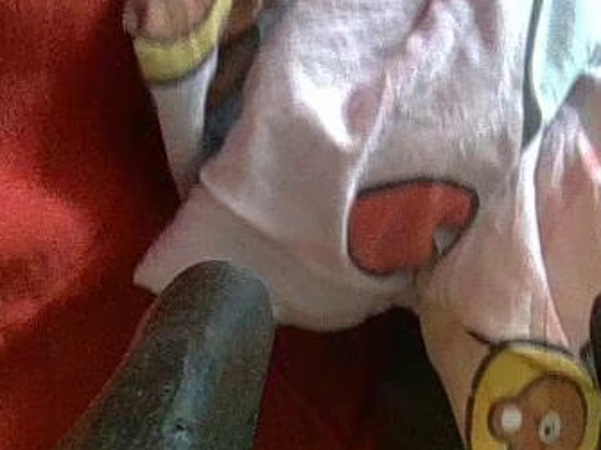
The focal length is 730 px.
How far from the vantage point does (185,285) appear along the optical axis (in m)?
0.094

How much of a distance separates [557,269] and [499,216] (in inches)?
1.29

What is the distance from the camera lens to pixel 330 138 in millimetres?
269

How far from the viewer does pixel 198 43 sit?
0.841 feet

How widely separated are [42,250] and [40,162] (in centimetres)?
3.2

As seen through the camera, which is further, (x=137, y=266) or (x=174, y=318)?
(x=137, y=266)

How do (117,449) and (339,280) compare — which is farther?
(339,280)

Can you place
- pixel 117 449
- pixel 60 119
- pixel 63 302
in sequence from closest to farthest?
pixel 117 449
pixel 60 119
pixel 63 302

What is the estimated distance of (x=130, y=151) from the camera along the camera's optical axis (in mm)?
284

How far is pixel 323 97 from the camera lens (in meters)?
0.270

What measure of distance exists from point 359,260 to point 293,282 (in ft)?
0.096

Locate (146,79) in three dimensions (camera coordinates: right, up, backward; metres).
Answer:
(-0.053, 0.049, -0.257)

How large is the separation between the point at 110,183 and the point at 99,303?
5.4 cm

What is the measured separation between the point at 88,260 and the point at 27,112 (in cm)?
6.8

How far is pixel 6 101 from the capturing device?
0.228 meters

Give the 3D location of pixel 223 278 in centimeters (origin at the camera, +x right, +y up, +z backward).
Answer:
(-1.0, -0.7, -9.4)

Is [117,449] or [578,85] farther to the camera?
[578,85]

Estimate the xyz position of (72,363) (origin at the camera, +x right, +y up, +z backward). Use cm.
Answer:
(-9.5, -5.8, -31.1)

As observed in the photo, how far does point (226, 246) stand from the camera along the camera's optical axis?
0.941 feet

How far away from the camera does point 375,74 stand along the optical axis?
274 mm

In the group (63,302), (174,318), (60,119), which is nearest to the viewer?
(174,318)

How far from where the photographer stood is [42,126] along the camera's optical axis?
246mm

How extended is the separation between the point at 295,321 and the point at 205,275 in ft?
0.795
